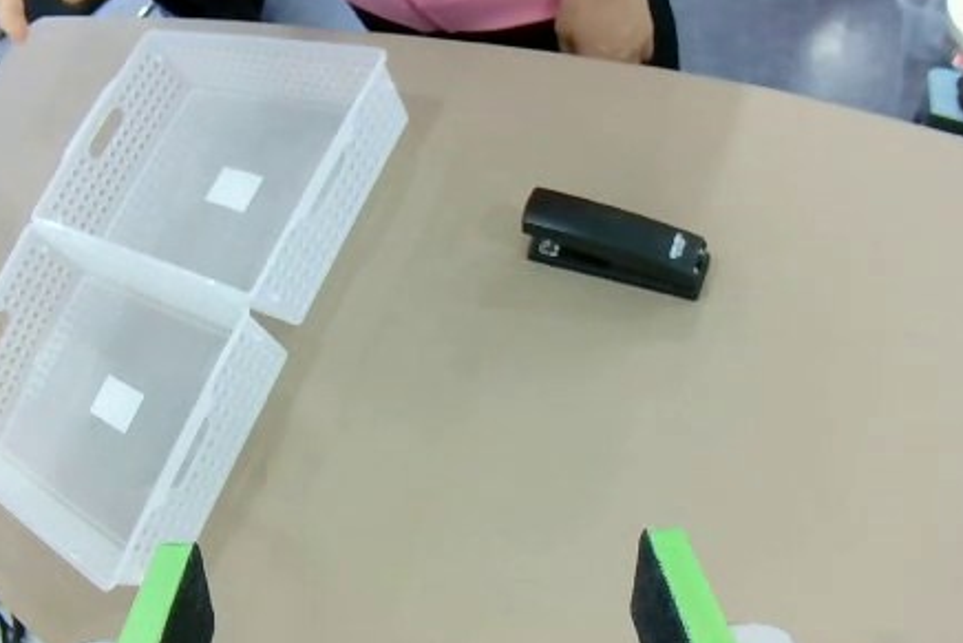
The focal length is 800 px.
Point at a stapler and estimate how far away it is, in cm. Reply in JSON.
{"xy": [612, 241], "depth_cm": 46.8}
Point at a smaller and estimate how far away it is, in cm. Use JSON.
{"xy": [363, 113], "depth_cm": 56.3}
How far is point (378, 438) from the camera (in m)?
0.531
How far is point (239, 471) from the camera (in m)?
0.564
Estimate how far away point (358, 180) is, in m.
0.592
